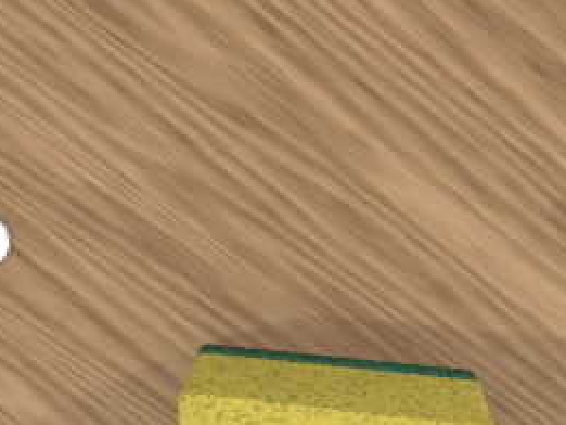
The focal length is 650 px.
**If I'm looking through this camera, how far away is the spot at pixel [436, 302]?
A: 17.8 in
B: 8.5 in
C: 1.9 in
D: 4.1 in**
B

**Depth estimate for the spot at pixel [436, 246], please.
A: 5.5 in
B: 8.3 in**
B

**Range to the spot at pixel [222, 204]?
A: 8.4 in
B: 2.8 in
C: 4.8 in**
A

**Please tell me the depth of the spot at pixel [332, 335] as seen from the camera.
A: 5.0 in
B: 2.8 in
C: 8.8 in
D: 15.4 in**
C

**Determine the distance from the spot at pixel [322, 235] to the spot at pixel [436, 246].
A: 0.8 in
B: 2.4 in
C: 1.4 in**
C

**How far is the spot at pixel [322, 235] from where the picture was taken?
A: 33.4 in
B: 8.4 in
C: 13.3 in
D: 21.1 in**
B

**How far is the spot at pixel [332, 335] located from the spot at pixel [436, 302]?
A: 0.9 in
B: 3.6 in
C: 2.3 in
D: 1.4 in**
D

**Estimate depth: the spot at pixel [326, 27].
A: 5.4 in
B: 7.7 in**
B

